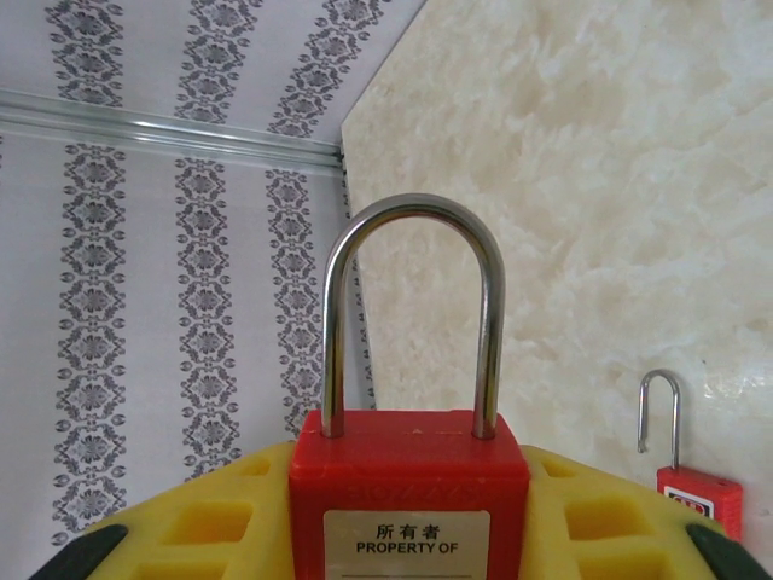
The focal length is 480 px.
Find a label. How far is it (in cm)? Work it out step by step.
Location: (368, 544)
Opposite edges: (325, 544), (487, 544)
Apparent size = 487 - 325 = 162 px
Actual size ≈ 2.6 cm
Depth = focal length · actual size / apparent size = 480 · 2.6 / 162 = 7.7 cm
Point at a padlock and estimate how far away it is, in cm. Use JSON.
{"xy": [408, 496], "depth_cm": 7.5}
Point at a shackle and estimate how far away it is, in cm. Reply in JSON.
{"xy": [401, 206], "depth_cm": 7.8}
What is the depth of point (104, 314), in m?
0.59
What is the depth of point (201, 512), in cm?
7.0
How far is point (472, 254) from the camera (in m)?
0.47
